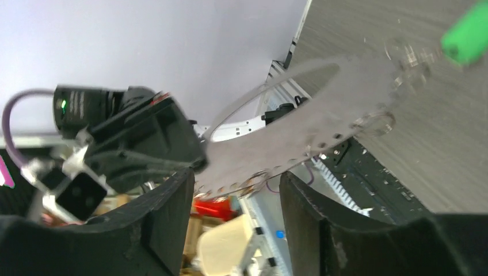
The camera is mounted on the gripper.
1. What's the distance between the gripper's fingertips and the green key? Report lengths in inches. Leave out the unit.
15.0
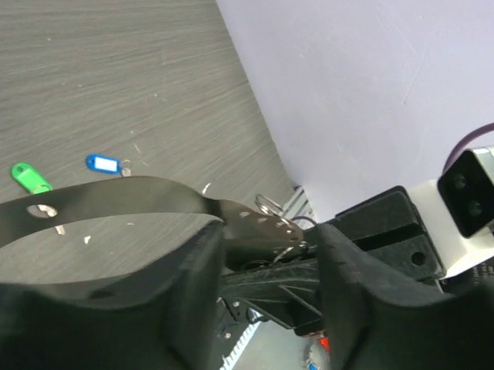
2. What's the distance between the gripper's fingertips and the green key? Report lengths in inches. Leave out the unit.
14.4
